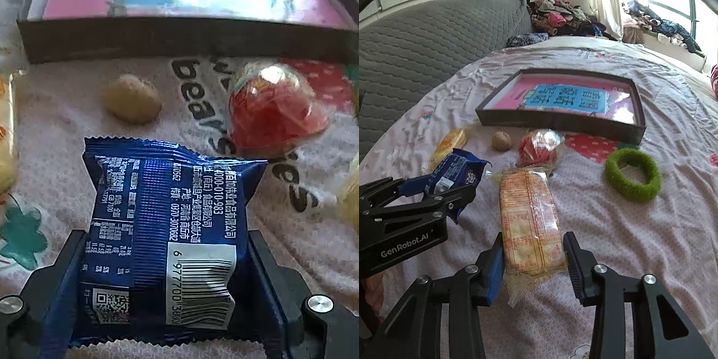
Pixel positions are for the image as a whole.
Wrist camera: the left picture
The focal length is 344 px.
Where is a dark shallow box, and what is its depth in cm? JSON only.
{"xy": [197, 41], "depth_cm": 25.1}
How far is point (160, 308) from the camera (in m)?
0.097
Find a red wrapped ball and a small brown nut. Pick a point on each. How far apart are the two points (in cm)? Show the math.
Red wrapped ball: pixel (272, 111), depth ≈ 16.8 cm
Small brown nut: pixel (131, 98), depth ≈ 20.8 cm
Gap in the image plane ≈ 7.6 cm
Depth gap = 20.8 − 16.8 = 4.0 cm
Distance = √(gap in the image plane² + depth gap²) = √(7.6² + 4.0²) = 8.6 cm
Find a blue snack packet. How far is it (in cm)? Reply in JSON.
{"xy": [169, 208], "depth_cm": 11.0}
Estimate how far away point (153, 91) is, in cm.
21.4
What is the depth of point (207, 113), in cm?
22.6
